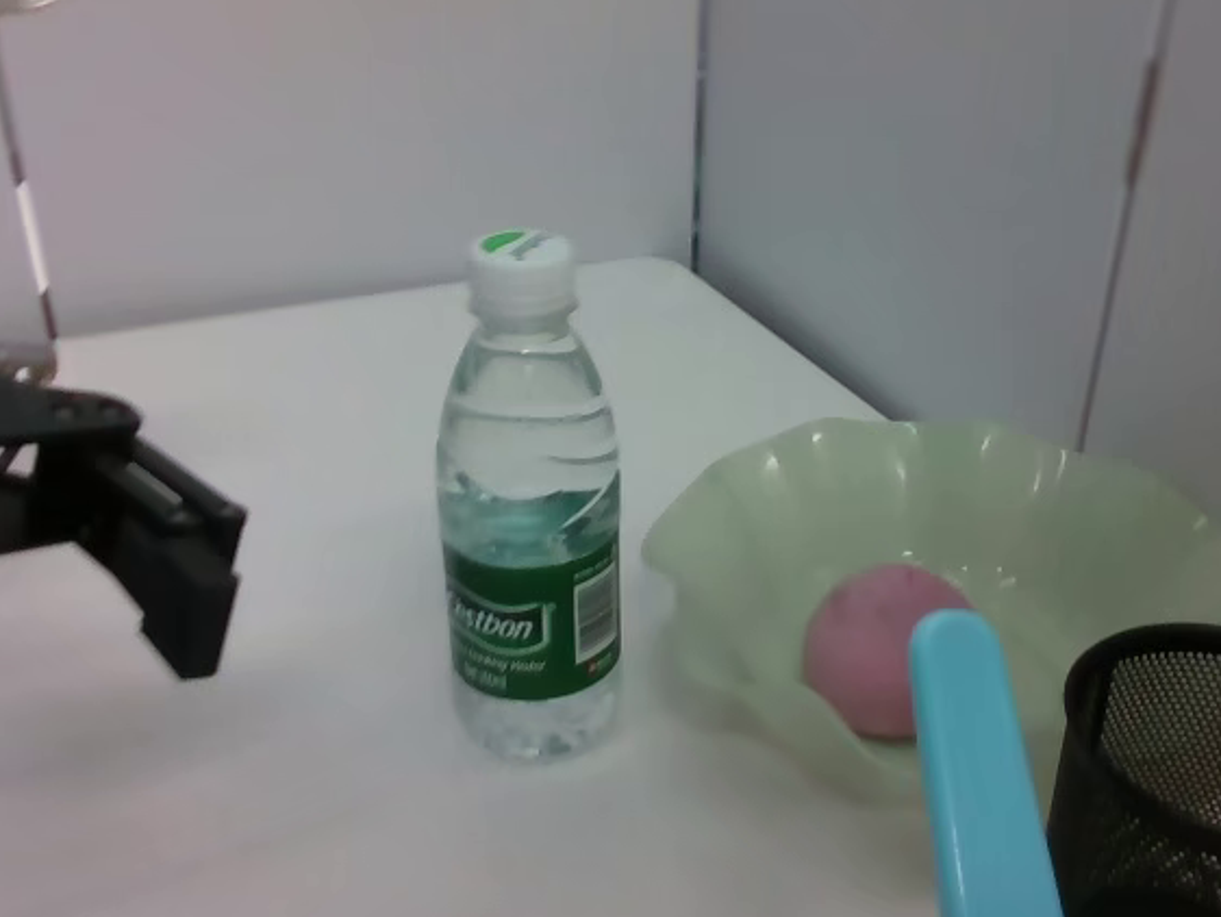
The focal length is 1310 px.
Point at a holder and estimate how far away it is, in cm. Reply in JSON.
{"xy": [1219, 781], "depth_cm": 36.2}
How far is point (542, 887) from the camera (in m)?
0.40
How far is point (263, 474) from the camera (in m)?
0.62
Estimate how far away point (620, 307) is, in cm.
82.0
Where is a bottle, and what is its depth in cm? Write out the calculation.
Position in the image: (531, 511)
Opposite edges: (437, 495), (620, 495)
Size in the image = 620 - 437 = 183 px
True size ~ 5.8 cm
Depth = focal length * true size / size in the image = 1310 * 5.8 / 183 = 41.5 cm
